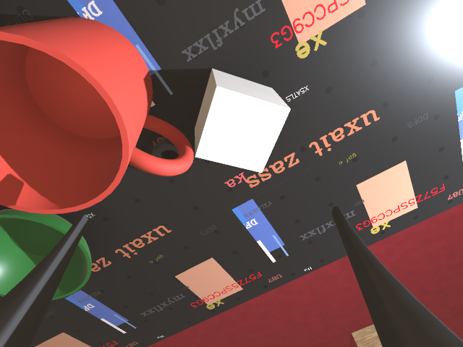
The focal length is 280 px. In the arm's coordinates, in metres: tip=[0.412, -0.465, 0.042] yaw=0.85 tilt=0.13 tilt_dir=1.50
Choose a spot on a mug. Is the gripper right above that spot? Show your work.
Mug: at (71, 118)
Going straight down, the gripper lands at: (203, 136)
Gap right in the picture ≈ -0.098 m
Gap up in the picture ≈ 0.002 m
Picture right, in the arm's axes = (cos(yaw), sin(yaw)) = (cos(0.85), sin(0.85)) = (0.660, 0.751)
Picture up, in the arm's axes = (-sin(yaw), cos(yaw)) = (-0.751, 0.660)
Move = gap right × picture right + gap up × picture up = -0.098 × (0.660, 0.751) + 0.002 × (-0.751, 0.660) = (-0.066, -0.072) m
New position = tip + move = (0.412, -0.465) + (-0.066, -0.072) = (0.346, -0.537) m
Length of the move = √((-0.066)² + (-0.072)²) = 0.098 m
Lined up (within 0.02 m)? 0.098 ≥ 0.02, so no
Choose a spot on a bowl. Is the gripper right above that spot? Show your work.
Bowl: at (34, 246)
Going straight down, the gripper lands at: (203, 136)
Gap right in the picture ≈ -0.173 m
Gap up in the picture ≈ -0.121 m
Picture right, in the arm's axes = (cos(yaw), sin(yaw)) = (cos(0.85), sin(0.85)) = (0.660, 0.751)
Picture up, in the arm's axes = (-sin(yaw), cos(yaw)) = (-0.751, 0.660)
Move = gap right × picture right + gap up × picture up = -0.173 × (0.660, 0.751) + (-0.121) × (-0.751, 0.660) = (-0.023, -0.210) m
New position = tip + move = (0.412, -0.465) + (-0.023, -0.210) = (0.389, -0.675) m
Length of the move = √((-0.023)² + (-0.210)²) = 0.211 m
Lined up (within 0.02 m)? 0.211 ≥ 0.02, so no
